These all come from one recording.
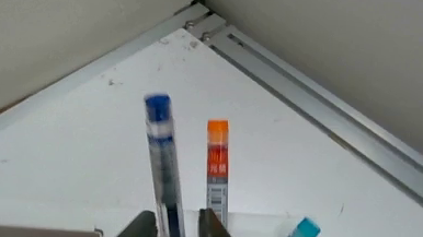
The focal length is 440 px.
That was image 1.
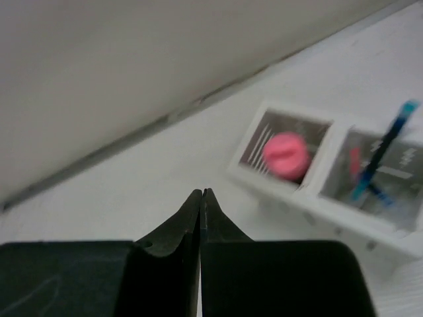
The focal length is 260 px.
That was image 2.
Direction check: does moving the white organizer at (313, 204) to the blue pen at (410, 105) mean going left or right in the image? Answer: right
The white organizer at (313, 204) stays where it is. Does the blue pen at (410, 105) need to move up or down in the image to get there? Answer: down
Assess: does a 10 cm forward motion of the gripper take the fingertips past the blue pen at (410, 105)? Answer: yep
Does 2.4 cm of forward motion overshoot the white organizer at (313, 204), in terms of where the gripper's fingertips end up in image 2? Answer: nope
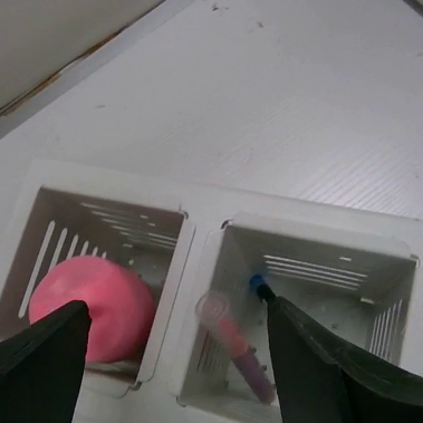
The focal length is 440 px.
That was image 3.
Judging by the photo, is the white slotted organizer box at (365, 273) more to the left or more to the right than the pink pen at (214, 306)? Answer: right
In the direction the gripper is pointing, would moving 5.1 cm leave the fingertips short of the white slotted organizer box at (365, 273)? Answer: nope
